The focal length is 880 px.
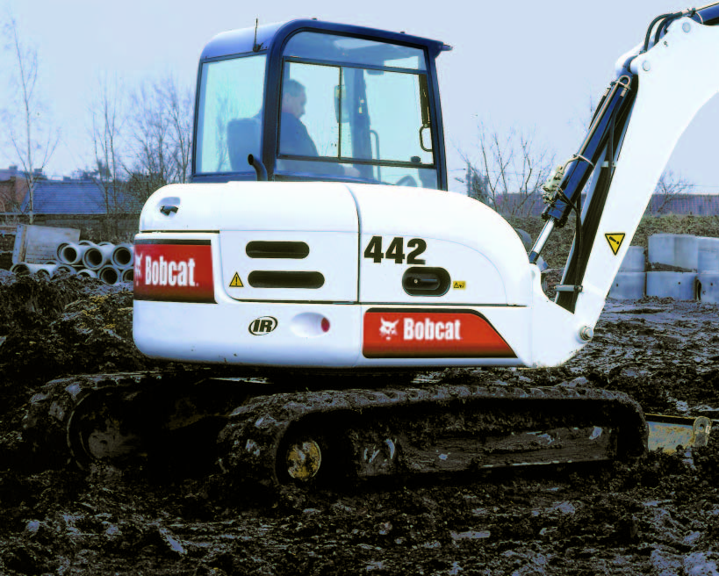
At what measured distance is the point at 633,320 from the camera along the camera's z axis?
52.5 feet

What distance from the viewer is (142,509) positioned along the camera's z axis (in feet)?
15.5

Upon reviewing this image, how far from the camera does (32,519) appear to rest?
14.8 ft

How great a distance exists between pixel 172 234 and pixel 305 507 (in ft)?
5.32

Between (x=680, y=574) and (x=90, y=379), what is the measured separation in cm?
370

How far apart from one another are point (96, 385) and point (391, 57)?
276 cm

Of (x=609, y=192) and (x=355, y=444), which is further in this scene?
(x=609, y=192)

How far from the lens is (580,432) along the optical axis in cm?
525

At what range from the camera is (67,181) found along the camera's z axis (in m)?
58.4

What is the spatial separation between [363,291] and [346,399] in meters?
0.57

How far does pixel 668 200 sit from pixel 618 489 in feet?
126

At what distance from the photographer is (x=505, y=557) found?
13.0ft

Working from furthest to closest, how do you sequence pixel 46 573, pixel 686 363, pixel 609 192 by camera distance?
pixel 686 363, pixel 609 192, pixel 46 573

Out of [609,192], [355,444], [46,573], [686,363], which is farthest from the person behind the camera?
[686,363]

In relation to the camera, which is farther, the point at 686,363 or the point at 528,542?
the point at 686,363

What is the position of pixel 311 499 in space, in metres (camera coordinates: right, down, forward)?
(-0.25, 1.10, 4.57)

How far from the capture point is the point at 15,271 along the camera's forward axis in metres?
20.3

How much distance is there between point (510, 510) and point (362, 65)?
2.68 metres

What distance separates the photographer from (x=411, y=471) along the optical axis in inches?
189

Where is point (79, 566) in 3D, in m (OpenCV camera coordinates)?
(-1.22, 1.21, 3.82)

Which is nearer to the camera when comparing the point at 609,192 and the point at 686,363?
the point at 609,192

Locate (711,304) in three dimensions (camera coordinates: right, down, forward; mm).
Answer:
(7510, 346, 18703)

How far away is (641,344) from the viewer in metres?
12.7
